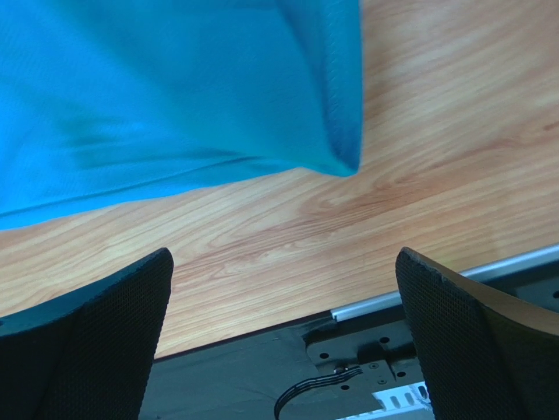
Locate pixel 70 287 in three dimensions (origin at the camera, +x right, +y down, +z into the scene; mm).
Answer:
(-127, 47, 230)

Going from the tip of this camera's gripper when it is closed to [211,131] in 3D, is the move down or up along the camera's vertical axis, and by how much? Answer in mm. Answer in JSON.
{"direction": "up", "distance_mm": 51}

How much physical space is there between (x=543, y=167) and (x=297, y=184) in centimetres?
11.6

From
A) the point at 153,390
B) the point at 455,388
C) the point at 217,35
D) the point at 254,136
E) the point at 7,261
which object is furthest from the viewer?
the point at 153,390

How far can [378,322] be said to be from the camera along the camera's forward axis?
228mm

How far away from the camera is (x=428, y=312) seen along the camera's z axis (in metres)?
0.117

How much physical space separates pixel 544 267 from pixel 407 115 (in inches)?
4.89

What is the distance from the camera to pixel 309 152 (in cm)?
16.9

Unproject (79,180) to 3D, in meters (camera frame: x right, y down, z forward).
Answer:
(-0.098, -0.014, 0.186)

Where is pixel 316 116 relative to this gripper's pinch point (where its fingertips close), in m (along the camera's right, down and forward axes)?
(0.013, -0.057, 0.011)

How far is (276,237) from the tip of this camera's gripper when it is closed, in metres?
0.053

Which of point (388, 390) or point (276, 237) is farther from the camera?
point (388, 390)

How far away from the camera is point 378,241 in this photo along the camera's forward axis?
0.201 metres

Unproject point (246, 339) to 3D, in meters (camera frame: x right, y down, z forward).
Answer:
(-0.022, 0.085, 0.249)

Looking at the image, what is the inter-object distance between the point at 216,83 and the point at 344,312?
0.510ft

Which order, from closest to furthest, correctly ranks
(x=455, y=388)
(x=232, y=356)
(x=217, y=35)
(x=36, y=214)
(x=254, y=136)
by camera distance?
1. (x=455, y=388)
2. (x=217, y=35)
3. (x=254, y=136)
4. (x=36, y=214)
5. (x=232, y=356)

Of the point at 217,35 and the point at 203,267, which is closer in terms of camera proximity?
the point at 217,35

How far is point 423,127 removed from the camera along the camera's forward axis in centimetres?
16.4

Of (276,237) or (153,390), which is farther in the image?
(153,390)

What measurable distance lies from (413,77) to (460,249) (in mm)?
101

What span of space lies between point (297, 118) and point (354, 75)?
0.029 m

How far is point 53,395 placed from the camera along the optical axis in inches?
3.00

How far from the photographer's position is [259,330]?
0.809ft

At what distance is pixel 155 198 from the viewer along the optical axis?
19.1 centimetres

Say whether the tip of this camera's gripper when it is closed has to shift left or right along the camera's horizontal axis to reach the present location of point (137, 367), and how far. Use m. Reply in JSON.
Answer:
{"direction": "left", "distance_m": 0.047}

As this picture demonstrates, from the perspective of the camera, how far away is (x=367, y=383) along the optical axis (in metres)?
0.263

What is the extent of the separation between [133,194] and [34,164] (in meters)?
0.047
